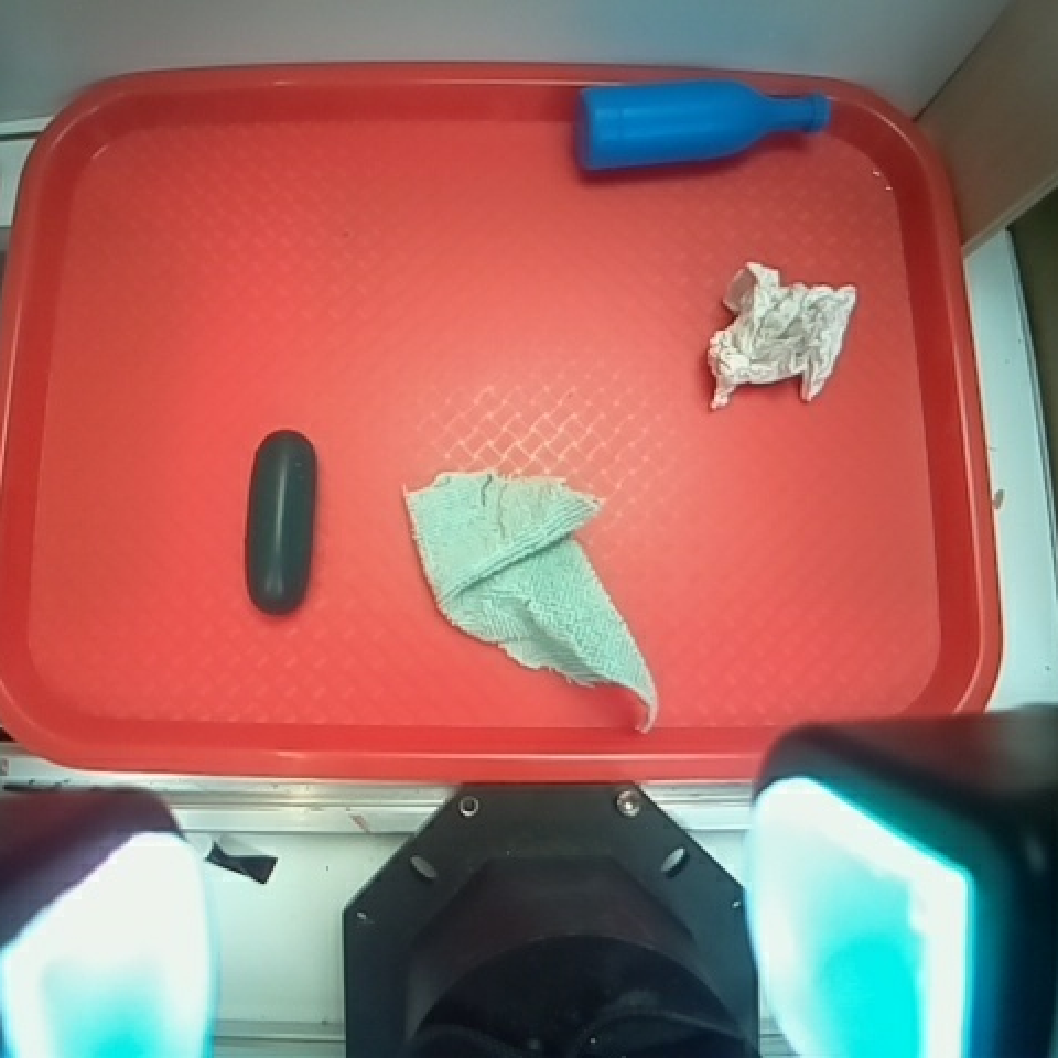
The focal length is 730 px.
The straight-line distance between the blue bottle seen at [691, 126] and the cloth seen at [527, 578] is 205mm.
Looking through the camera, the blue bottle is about 301mm away.
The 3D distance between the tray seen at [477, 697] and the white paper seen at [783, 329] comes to 191mm.
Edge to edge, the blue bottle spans 35mm.
